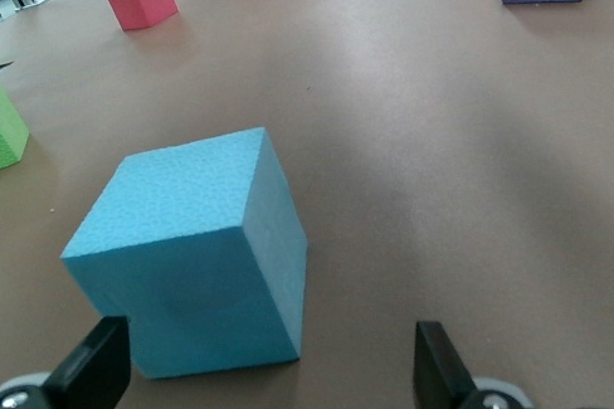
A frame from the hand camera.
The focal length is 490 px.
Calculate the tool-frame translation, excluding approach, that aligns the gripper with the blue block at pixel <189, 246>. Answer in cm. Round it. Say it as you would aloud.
Left two centimetres, up three centimetres
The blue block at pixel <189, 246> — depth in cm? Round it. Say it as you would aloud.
Fourteen centimetres
